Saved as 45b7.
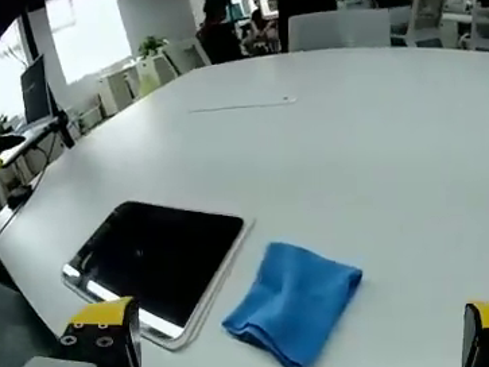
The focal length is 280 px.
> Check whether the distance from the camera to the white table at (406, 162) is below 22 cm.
Nope
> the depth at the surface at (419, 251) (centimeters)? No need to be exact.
Roughly 22 cm
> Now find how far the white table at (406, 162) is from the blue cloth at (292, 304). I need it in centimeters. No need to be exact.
Roughly 25 cm
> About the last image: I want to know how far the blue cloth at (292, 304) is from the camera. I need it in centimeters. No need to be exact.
Roughly 19 cm
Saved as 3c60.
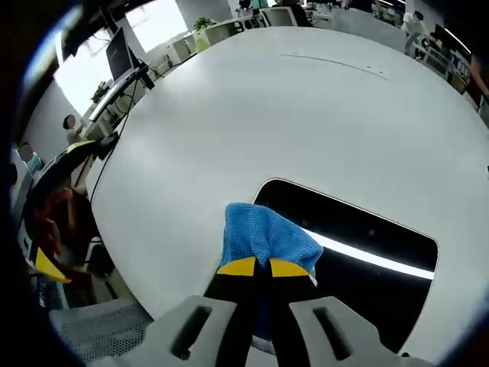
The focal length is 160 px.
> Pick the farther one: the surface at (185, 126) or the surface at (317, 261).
The surface at (185, 126)
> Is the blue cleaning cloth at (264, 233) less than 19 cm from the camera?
Yep
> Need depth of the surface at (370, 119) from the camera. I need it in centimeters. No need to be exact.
Roughly 18 cm
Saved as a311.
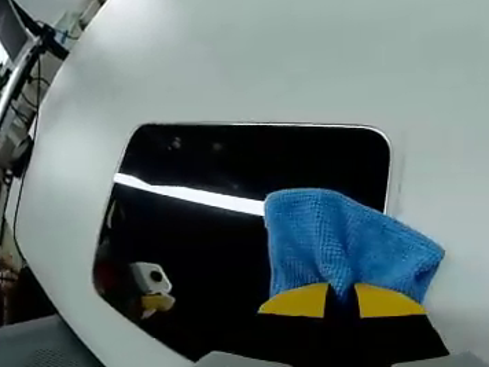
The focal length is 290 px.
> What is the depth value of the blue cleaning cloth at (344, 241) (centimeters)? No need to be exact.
Roughly 11 cm
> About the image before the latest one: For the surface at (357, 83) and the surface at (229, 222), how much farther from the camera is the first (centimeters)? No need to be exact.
Roughly 9 cm
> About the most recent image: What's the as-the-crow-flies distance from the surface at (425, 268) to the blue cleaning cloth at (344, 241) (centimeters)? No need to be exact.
Roughly 3 cm
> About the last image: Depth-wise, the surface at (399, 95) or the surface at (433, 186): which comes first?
The surface at (433, 186)
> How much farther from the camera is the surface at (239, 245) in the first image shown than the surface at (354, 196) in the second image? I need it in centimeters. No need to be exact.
15 cm
